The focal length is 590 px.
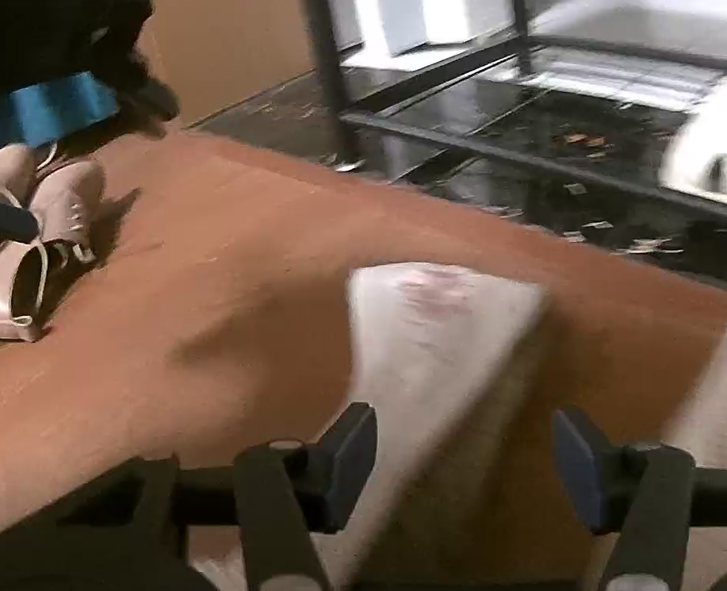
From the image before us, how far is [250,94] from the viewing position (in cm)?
85.7

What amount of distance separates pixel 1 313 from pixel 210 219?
21.6 cm

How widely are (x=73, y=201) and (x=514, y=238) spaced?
0.422 meters

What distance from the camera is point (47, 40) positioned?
17.7cm

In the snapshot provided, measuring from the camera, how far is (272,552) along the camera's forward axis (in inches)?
2.62

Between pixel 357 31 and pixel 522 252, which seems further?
pixel 357 31

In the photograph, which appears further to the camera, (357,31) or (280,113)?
(357,31)

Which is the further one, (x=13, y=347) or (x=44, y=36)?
(x=13, y=347)

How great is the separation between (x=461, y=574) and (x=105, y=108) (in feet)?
2.741

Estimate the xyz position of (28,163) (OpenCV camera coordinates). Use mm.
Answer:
(-352, -130, 532)

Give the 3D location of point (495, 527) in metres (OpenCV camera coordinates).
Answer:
(0.055, 0.102, 0.240)

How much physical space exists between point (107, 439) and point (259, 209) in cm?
26.4

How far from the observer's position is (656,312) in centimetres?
31.7

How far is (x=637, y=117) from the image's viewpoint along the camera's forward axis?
53.6 centimetres

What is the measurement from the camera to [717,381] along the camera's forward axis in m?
0.202

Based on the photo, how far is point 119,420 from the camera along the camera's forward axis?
0.354 metres

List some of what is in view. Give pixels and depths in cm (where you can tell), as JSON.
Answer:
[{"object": "black shoe rack", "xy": [605, 171], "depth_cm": 35.9}, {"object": "grey-white wedge-shaped shoe", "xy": [447, 347]}]

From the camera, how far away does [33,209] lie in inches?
20.19
